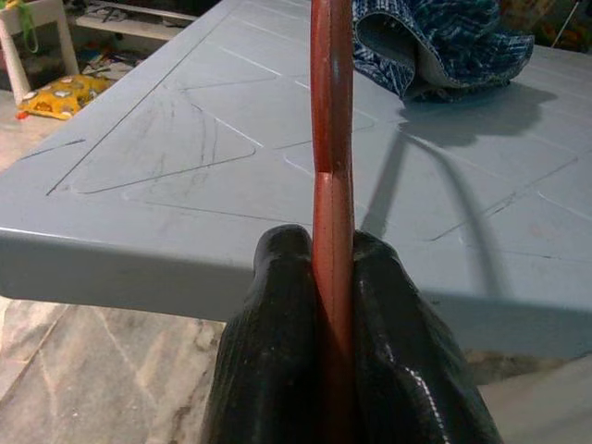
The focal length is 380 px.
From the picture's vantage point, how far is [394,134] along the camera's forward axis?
1.025 feet

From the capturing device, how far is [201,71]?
0.36 meters

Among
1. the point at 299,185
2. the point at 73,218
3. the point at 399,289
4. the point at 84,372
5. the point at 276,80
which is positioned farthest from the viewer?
the point at 84,372

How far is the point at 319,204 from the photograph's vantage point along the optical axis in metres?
0.08

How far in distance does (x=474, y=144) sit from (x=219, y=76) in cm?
24.1

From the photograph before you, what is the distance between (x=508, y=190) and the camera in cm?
27.0

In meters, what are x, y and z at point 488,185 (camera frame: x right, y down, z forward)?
(0.138, -0.026, 0.272)

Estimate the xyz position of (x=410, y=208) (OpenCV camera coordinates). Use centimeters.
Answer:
(6.9, -0.8, 23.4)

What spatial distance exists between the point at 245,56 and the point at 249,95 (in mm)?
110

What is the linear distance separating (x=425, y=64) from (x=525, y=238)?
0.17 m

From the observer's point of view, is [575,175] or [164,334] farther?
[164,334]

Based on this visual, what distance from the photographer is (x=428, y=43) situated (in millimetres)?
282

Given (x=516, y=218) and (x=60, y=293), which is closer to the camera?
(x=60, y=293)

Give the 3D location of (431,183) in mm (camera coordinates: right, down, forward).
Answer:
(92, -26, 260)

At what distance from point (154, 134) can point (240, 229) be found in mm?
111

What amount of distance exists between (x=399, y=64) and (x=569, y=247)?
19.0cm

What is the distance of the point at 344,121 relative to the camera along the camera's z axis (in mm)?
84

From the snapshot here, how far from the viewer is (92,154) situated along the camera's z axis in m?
0.23

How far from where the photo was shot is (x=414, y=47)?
312mm

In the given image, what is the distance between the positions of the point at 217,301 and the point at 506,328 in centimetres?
15.2

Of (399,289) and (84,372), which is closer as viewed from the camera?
(399,289)

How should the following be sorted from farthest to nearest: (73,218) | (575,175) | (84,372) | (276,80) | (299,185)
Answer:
(84,372)
(276,80)
(575,175)
(299,185)
(73,218)

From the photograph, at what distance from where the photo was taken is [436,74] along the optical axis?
12.73 inches
